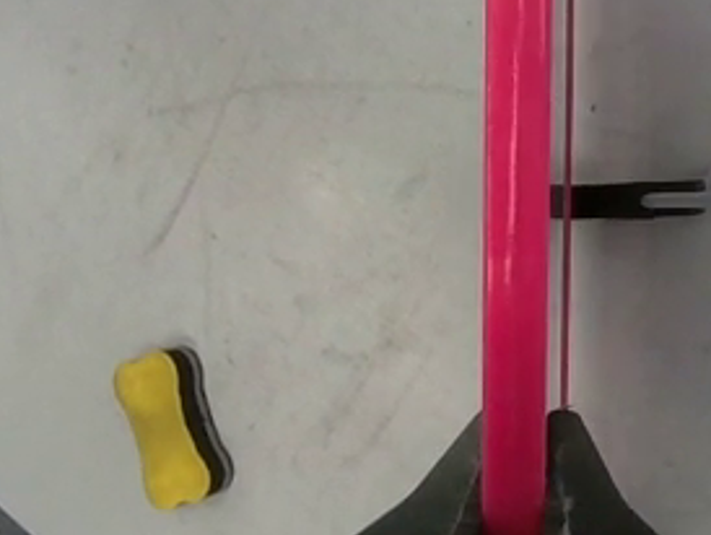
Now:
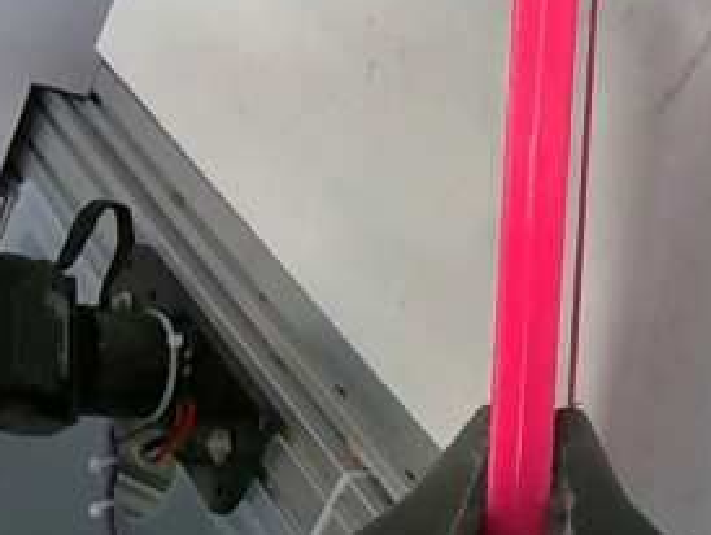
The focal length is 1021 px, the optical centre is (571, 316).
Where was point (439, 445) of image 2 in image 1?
[12, 516]
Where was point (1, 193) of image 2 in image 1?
out of view
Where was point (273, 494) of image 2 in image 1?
out of view
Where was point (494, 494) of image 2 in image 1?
on the gripper
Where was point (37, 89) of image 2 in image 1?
out of view
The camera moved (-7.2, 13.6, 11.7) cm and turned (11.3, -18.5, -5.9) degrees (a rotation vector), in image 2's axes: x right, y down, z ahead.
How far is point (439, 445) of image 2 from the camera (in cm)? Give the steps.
Match in image 1: (12, 516)
Lens distortion: small
Corrected for the turn = (12, 516) rotated by (-11.3, 18.5, 5.9) degrees = (345, 661)
Shift in y = 661 - 445 = 216 px
Pixels from centre = 661 - 316 = 345 px
Depth = (focal length × move down - pixels from centre × move ahead) / shift = (1021 × 13.6 - 345 × 11.7) / 216 = (13885.6 - 4036.5) / 216 = 9849.1 / 216 = 45.6 cm
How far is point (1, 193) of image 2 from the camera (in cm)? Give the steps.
Match in image 1: out of view, so can't triangulate
Estimated depth ≈ 80.0 cm
